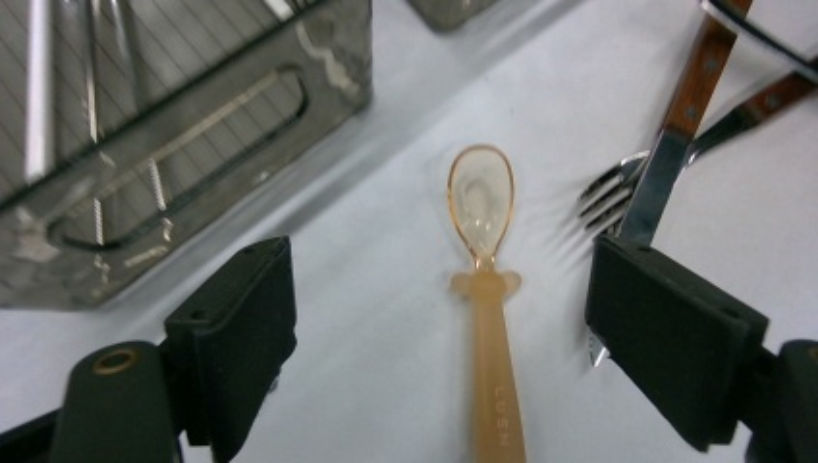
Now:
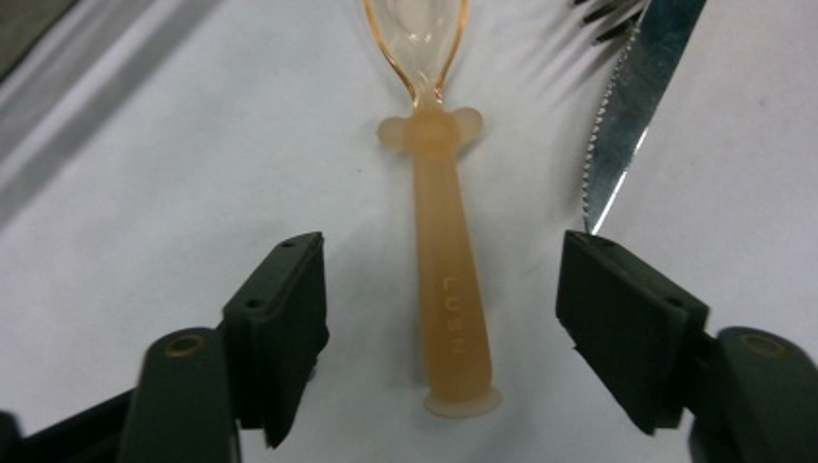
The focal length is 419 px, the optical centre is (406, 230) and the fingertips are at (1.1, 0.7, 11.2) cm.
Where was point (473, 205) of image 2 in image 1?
[513, 336]
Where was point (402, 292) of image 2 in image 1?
[458, 396]
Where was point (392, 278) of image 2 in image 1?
[450, 385]
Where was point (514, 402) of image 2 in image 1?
out of view
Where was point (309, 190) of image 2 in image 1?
[397, 316]
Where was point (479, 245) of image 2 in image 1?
[517, 365]
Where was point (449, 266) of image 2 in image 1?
[498, 378]
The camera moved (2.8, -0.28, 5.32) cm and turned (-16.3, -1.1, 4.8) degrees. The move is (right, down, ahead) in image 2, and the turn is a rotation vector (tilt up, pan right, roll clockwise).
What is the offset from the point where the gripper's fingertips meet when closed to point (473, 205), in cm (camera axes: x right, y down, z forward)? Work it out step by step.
Match in image 1: (513, 336)
Lens distortion: small
Without the rotation = (513, 336) rotated by (16.3, 1.1, -4.8) degrees = (522, 206)
Shift in x = 522 - 473 = 49 px
Pixels from centre = 522 - 406 = 116 px
Depth = (focal length * move right - pixels from centre * move ahead) / shift = (419 * 2.8 - 116 * 5.32) / 49 = (1173.2 - 617.12) / 49 = 556.08 / 49 = 11.3 cm
Right of the camera = (x - centre x) * depth / focal length = (473 - 406) * 11.3 / 419 = 1.8 cm
Down from the camera = (y - centre y) * depth / focal length = (205 - 230) * 11.3 / 419 = -0.7 cm
From the fingertips = (right, down, depth) - fingertips = (1.8, -0.7, 11.3) - (1.1, 0.7, 11.2) = (0.7, -1.4, 0.1) cm
Between the fingers? maybe
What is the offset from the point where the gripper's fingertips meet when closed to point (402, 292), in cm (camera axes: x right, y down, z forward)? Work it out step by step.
Match in image 1: (458, 396)
Lens distortion: small
Without the rotation = (458, 396) rotated by (16.3, 1.1, -4.8) degrees = (471, 265)
Shift in x = 471 - 402 = 69 px
Pixels from centre = 471 - 406 = 65 px
Depth = (focal length * move right - pixels from centre * move ahead) / shift = (419 * 2.8 - 65 * 5.32) / 69 = (1173.2 - 345.8) / 69 = 827.4 / 69 = 12.0 cm
Right of the camera = (x - centre x) * depth / focal length = (402 - 406) * 12.0 / 419 = -0.1 cm
Down from the camera = (y - centre y) * depth / focal length = (292 - 230) * 12.0 / 419 = 1.8 cm
From the fingertips = (right, down, depth) - fingertips = (-0.1, 1.8, 12.0) - (1.1, 0.7, 11.2) = (-1.2, 1.1, 0.8) cm
Between the fingers? maybe
